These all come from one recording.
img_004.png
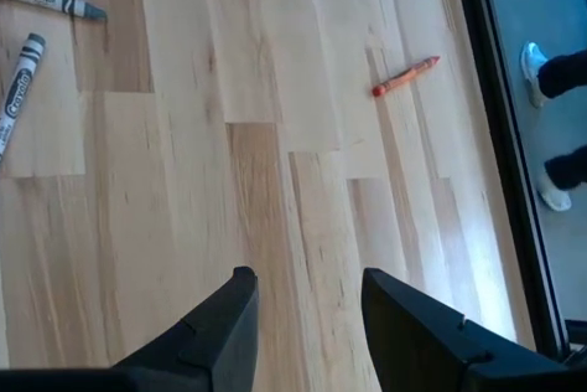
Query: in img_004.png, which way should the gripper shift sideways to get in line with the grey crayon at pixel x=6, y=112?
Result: Left.
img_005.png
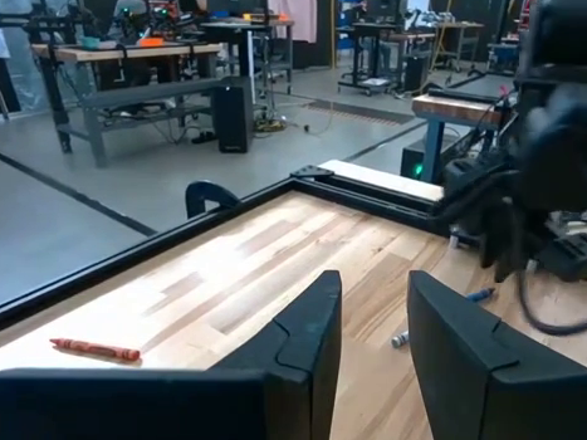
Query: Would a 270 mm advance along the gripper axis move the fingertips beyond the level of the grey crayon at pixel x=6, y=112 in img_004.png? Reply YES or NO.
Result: YES.
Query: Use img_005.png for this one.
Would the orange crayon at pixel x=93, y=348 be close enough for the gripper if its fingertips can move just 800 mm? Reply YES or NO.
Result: YES.
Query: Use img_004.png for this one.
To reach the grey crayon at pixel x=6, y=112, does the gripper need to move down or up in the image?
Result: Up.
